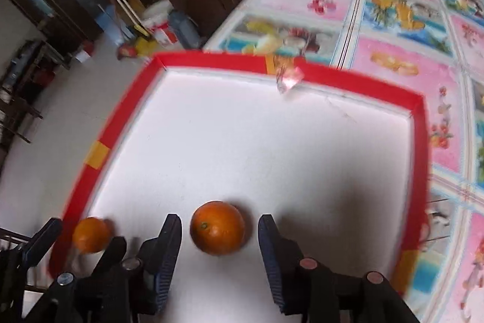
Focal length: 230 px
Q1. Asked which side of the smaller orange located at 92,234 the larger orange located at 216,224 is on, which answer would be a lie, right or left?
A1. Left.

Q2. To make the smaller orange located at 92,234 bump the larger orange located at 216,224 by a sideways shove, should the shove go rightward or leftward, as the camera sees it?
A2. Rightward.

